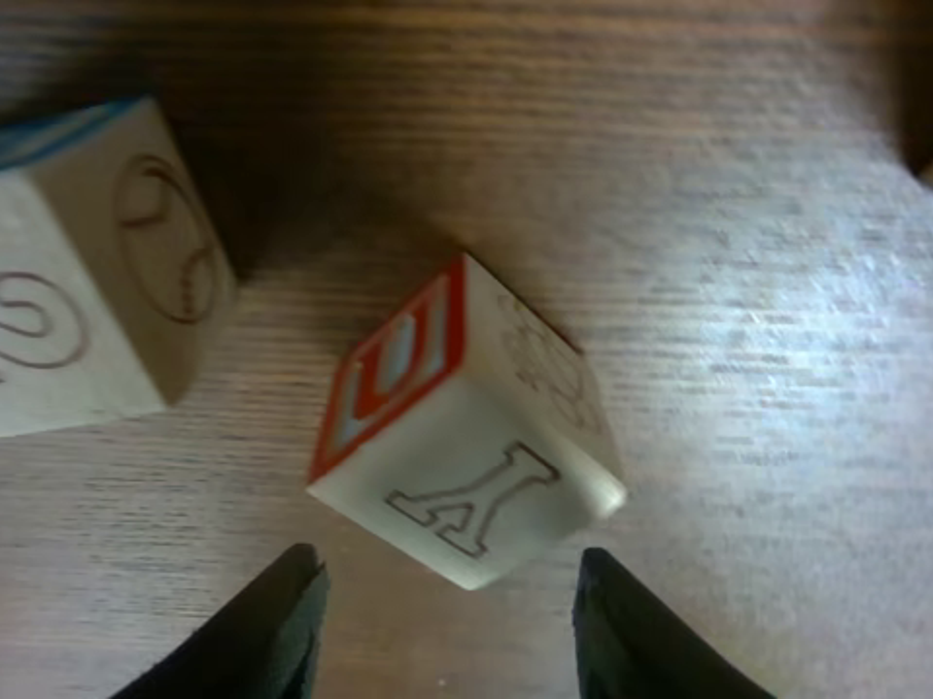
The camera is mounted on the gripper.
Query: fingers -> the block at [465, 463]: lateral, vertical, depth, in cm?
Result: To get to the block at [465, 463]: 0.3 centimetres right, 2.7 centimetres up and 0.9 centimetres back.
